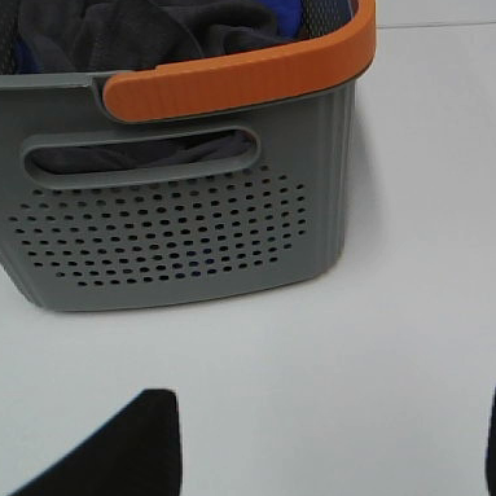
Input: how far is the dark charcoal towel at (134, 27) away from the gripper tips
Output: approx 0.408 metres
